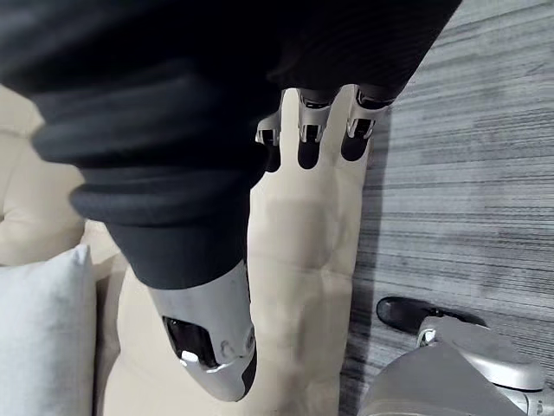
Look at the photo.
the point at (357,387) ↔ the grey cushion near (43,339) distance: 615 millimeters.
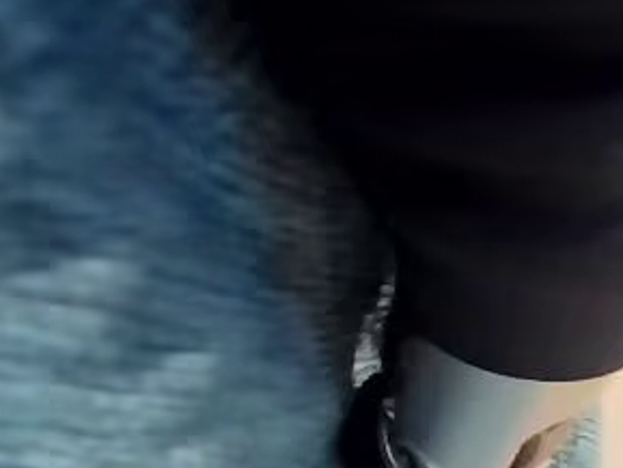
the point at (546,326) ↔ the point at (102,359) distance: 56 millimeters.
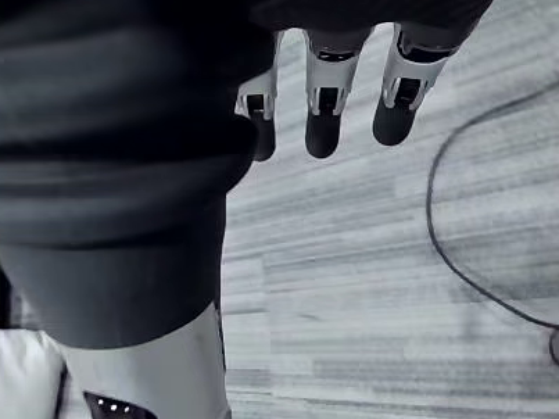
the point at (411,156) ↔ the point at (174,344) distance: 641 millimeters.
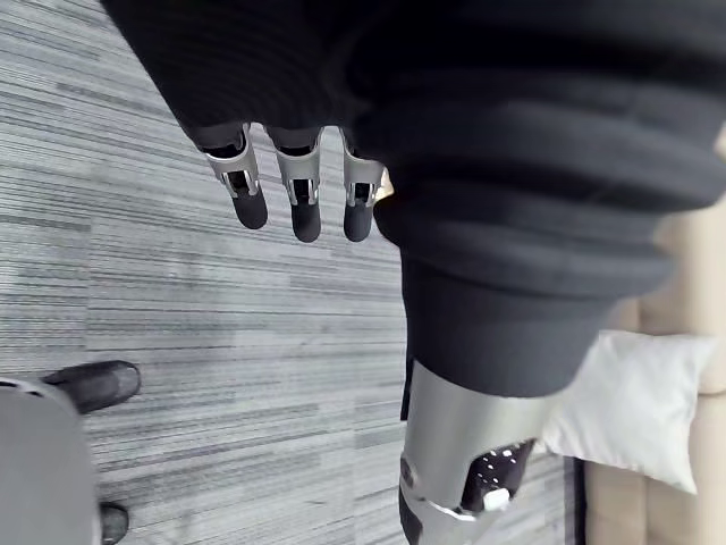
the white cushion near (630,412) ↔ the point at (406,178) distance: 1246 millimeters.
